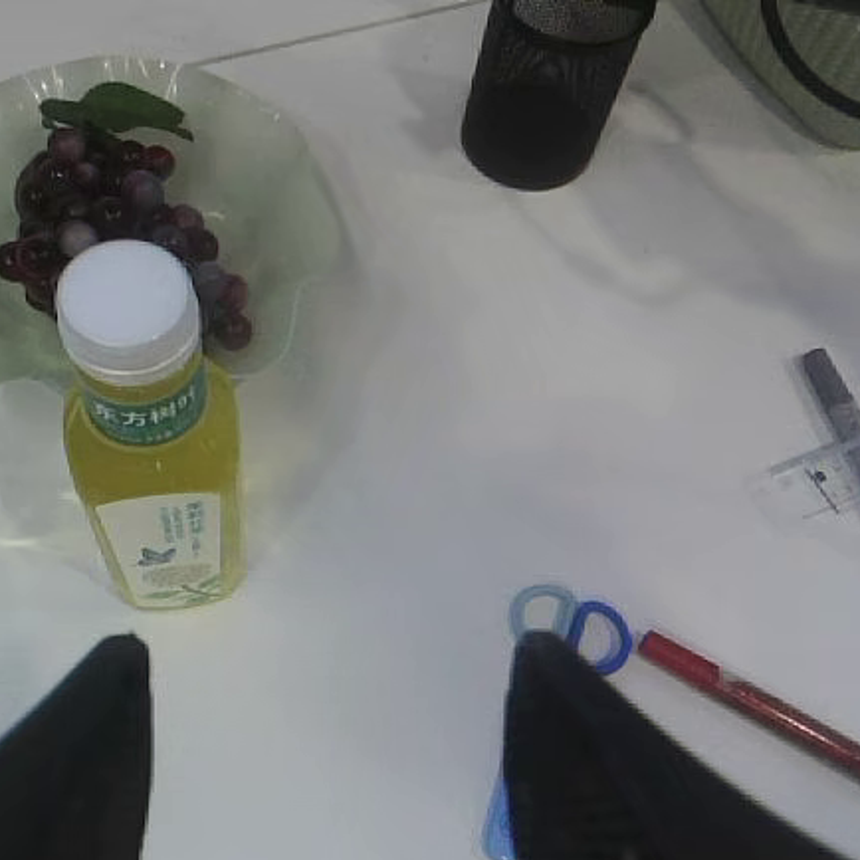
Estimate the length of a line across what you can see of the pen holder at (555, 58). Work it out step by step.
True size ≈ 7.5 cm
Opposite edges: (478, 67), (612, 101)
Apparent size = √((612 − 478)² + (101 − 67)²) = 138 px
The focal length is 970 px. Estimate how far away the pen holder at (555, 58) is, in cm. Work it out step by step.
Depth = focal length × true size ÷ apparent size = 970 × 7.5 ÷ 138 = 52.7 cm
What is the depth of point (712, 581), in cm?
46.4
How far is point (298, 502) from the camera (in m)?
0.474
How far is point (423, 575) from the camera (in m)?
0.459
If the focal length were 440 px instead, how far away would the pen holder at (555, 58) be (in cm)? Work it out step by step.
Depth = focal length × true size ÷ apparent size = 440 × 7.5 ÷ 138 = 23.9 cm
